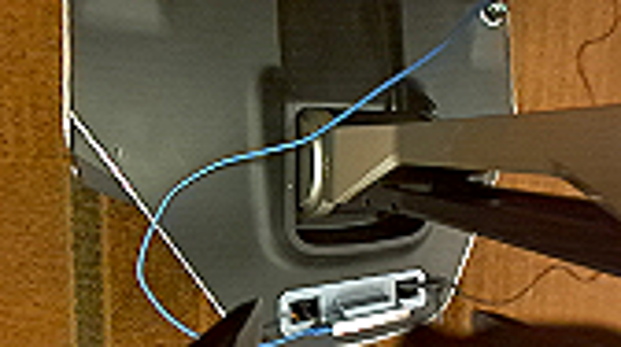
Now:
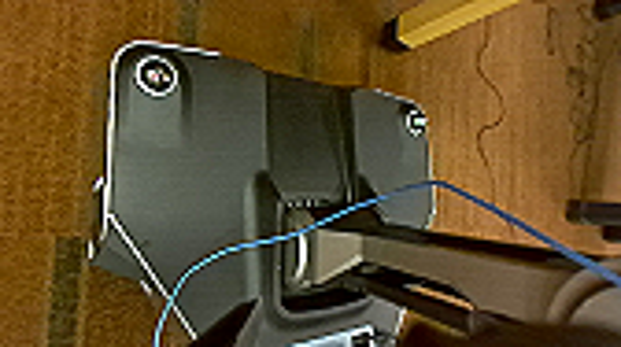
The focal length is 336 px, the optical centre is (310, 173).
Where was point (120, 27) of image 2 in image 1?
out of view
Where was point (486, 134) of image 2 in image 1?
[589, 51]
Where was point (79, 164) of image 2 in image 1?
hidden
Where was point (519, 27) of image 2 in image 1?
out of view
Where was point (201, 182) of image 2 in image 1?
[188, 78]
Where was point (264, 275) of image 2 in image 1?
[273, 196]
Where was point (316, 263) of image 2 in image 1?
[333, 174]
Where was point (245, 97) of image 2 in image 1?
out of view
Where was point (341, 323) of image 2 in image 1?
[383, 263]
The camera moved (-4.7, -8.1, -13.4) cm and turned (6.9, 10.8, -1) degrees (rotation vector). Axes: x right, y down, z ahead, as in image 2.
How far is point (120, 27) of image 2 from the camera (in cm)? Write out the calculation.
Match in image 1: out of view, so can't triangulate
Estimated depth ≈ 69.5 cm
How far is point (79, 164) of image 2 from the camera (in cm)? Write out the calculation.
Match in image 1: hidden, so can't triangulate
Estimated depth ≈ 65.8 cm
